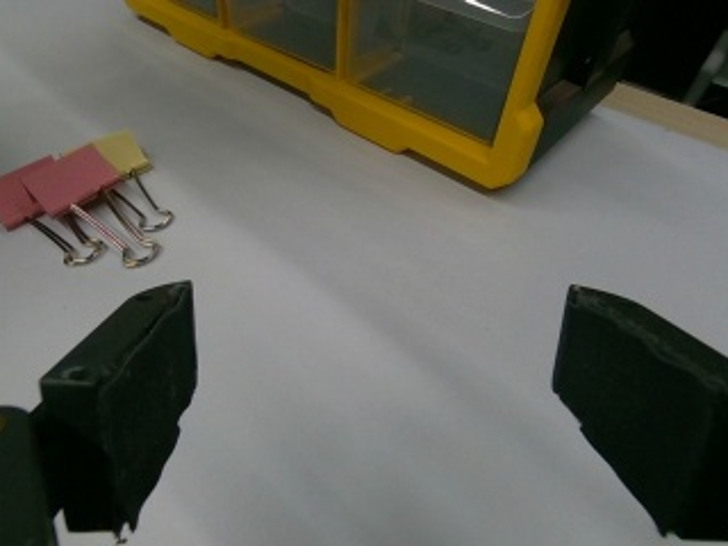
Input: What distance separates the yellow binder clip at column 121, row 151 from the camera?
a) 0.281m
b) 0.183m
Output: a
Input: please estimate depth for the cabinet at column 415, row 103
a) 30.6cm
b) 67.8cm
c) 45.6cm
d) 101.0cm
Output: a
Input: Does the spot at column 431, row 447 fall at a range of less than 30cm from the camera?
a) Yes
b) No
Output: a
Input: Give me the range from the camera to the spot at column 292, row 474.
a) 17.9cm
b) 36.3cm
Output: a
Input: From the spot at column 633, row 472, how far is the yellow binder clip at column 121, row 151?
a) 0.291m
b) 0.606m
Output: a
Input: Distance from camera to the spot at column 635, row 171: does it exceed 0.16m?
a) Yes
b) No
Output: a
